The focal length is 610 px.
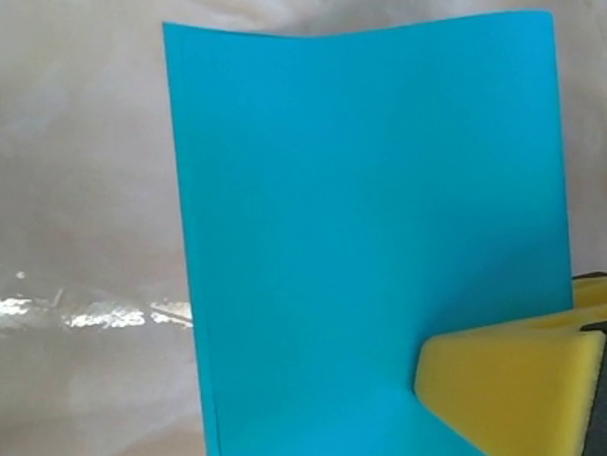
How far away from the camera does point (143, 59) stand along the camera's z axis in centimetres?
12.1

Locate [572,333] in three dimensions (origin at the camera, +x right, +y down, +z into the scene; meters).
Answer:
(0.046, 0.018, 0.104)

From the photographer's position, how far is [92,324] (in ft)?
0.366

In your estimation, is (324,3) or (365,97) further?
(324,3)

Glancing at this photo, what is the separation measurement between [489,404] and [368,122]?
6.1 centimetres

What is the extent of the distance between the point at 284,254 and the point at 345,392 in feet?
0.104

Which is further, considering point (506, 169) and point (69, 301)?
point (506, 169)

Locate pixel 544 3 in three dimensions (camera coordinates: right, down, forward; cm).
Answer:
(8.3, -7.7, 21.4)

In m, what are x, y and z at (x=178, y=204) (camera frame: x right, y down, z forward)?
(-0.026, -0.005, 0.123)

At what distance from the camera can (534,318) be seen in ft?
0.395

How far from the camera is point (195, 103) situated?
125 mm

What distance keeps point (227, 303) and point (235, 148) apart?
0.032m

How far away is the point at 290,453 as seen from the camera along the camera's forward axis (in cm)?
12.3

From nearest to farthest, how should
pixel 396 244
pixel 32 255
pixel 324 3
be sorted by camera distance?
pixel 32 255, pixel 396 244, pixel 324 3

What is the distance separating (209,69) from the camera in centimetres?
12.6

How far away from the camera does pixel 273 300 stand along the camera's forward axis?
0.123m

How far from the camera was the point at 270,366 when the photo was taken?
0.122 meters

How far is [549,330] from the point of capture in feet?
0.355

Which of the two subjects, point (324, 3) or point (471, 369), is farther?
point (324, 3)

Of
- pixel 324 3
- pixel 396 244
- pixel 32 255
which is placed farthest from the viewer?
pixel 324 3

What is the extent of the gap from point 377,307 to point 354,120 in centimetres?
3.9

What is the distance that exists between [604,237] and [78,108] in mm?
202

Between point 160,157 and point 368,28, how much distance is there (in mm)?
70
